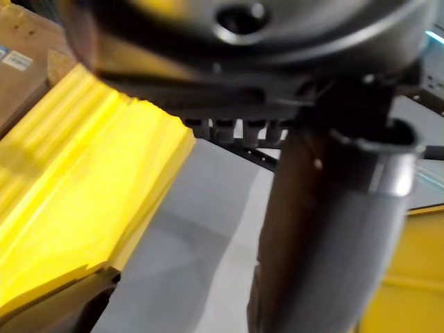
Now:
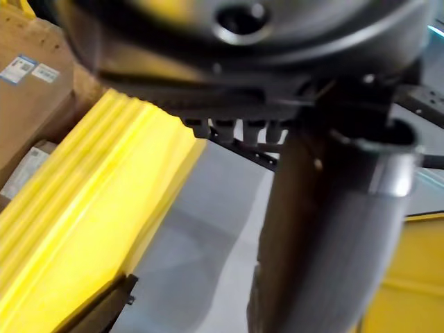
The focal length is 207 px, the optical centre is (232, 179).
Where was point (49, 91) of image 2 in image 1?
[21, 79]
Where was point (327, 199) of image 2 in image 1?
on the gripper
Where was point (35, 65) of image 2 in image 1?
[6, 52]
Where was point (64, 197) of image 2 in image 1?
[15, 191]
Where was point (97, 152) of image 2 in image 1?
[59, 137]
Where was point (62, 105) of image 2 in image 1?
[35, 94]
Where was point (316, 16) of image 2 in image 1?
on the gripper
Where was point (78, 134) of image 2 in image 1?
[36, 115]
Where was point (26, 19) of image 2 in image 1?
out of view
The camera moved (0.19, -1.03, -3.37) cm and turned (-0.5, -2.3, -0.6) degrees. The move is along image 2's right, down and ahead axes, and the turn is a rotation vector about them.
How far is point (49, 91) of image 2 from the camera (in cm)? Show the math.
Match in image 1: (21, 79)
Lens distortion: too large to triangulate
Depth by eye ≈ 41.3 cm
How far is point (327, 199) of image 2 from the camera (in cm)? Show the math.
Match in image 1: it moves with the camera, so can't triangulate
Depth by eye ≈ 4.7 cm
